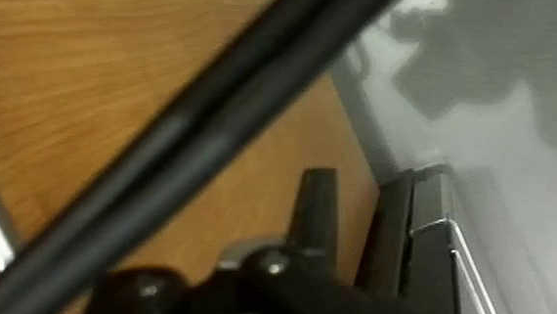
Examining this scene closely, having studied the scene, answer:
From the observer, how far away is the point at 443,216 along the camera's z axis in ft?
2.322

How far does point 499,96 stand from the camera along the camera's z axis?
0.923 metres

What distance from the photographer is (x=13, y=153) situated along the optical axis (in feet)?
0.820

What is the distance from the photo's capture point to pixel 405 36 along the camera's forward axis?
0.939 m

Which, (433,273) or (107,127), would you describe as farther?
(433,273)

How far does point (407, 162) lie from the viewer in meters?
0.973

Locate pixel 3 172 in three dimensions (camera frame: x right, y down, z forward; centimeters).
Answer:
(-8.3, 0.4, 24.0)

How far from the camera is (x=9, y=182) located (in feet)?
0.793

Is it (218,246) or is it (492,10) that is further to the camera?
(492,10)

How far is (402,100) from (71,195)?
28.74 inches

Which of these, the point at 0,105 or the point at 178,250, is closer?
the point at 0,105

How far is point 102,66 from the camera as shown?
1.080 feet

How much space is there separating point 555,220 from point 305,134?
489 millimetres

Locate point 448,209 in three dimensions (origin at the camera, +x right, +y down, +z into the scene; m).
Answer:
(0.175, 0.055, 0.728)

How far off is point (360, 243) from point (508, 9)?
426 mm

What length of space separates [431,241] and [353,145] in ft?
0.633

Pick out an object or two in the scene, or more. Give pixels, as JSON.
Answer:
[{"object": "black cable", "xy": [267, 64]}]

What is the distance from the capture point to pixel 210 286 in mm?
123
